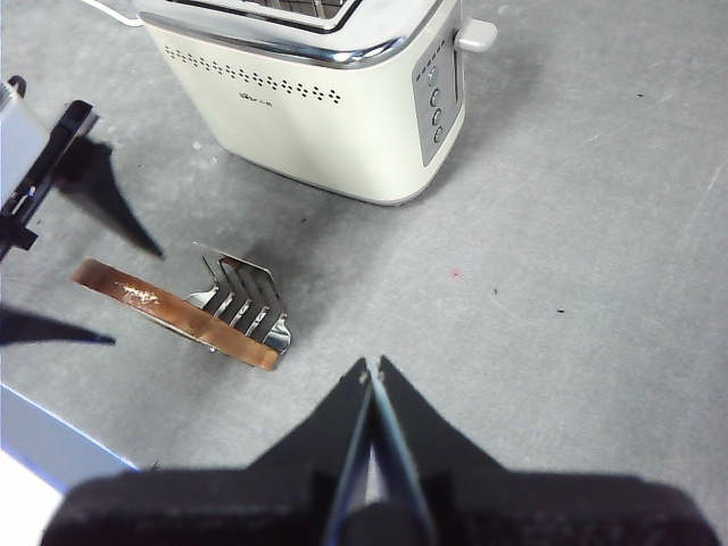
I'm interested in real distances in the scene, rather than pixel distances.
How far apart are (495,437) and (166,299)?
251 millimetres

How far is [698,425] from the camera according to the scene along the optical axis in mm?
359

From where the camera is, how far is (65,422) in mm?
444

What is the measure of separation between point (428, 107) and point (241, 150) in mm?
206

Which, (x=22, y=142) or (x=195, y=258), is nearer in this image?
(x=22, y=142)

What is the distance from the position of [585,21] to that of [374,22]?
33.5cm

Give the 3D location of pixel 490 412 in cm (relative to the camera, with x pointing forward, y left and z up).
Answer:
(38.7, -8.9, -10.6)

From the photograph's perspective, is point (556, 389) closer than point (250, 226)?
Yes

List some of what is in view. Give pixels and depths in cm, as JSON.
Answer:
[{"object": "rack", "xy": [245, 300], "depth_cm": 46.7}, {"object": "button", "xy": [435, 98], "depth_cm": 40.0}, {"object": "toaster", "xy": [308, 102], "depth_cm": 38.1}, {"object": "slice", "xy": [172, 313], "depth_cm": 33.4}]

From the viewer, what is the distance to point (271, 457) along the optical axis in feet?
0.270

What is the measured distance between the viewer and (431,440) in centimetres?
8.8

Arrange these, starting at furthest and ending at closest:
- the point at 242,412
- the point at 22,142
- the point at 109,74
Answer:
the point at 109,74 > the point at 242,412 > the point at 22,142

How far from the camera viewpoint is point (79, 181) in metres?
0.325

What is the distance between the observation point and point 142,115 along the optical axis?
607 mm

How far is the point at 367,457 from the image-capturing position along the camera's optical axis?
0.368 feet

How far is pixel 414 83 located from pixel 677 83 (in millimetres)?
301

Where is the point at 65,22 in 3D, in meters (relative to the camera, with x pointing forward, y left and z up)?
(0.727, 0.436, 0.354)

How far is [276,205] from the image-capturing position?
514 mm
